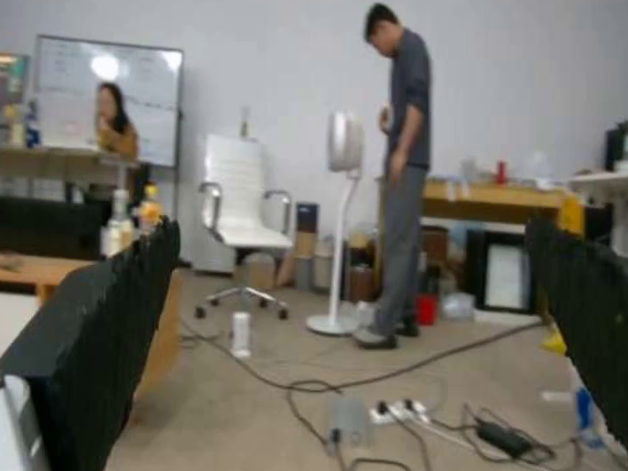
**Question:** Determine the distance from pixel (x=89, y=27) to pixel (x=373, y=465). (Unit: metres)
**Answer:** Estimated: 4.36 meters.

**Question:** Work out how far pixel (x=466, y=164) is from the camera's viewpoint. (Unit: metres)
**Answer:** Approximately 3.31 meters.

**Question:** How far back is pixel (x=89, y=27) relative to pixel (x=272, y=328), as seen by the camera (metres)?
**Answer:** 1.74 meters, approximately.

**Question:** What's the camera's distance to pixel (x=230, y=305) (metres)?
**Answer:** 2.89 meters.

